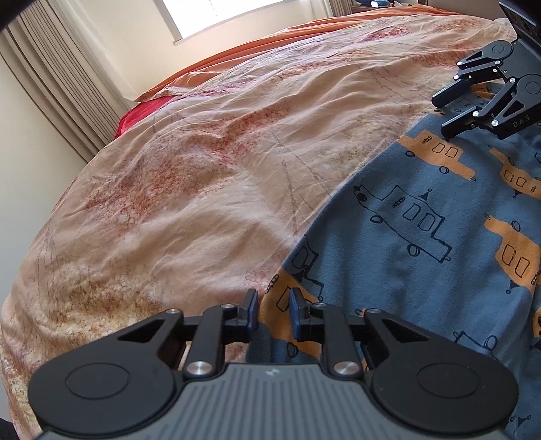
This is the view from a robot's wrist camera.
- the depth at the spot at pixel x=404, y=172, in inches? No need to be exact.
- Estimated at 8 in.
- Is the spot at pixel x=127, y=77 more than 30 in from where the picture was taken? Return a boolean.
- true
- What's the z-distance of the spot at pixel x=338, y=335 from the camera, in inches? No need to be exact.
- Looks like 3 in.
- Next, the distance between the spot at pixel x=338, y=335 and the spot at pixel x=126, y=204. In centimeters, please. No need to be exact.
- 28 cm or so.
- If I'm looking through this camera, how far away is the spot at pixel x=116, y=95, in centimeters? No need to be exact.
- Roughly 159 cm from the viewpoint.
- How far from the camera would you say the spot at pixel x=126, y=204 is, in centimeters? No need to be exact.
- It's about 26 cm away.
